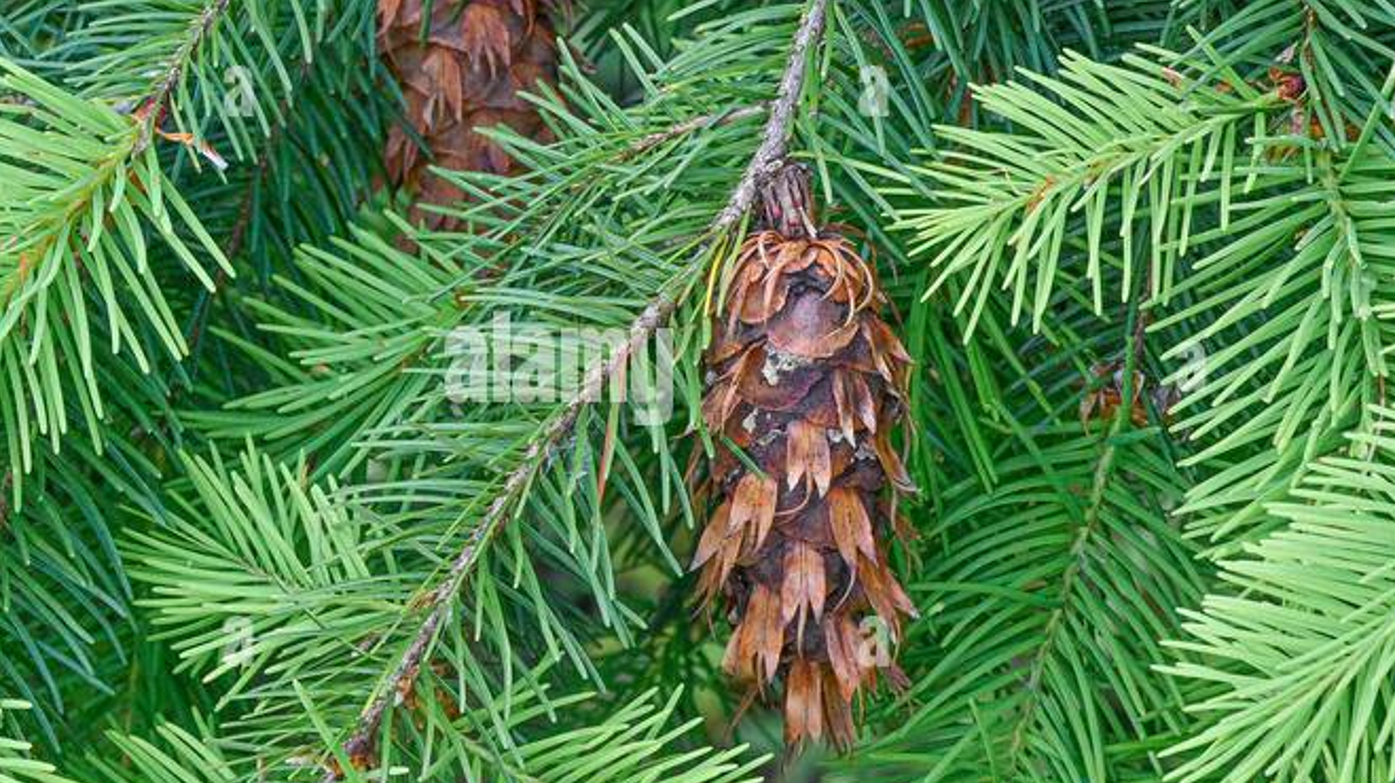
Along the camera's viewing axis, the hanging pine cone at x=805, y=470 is 38.9 centimetres out.
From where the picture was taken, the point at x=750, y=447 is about 39.4 centimetres away.
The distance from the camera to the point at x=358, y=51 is 46.3 centimetres.
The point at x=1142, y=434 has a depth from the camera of 43.9 centimetres.
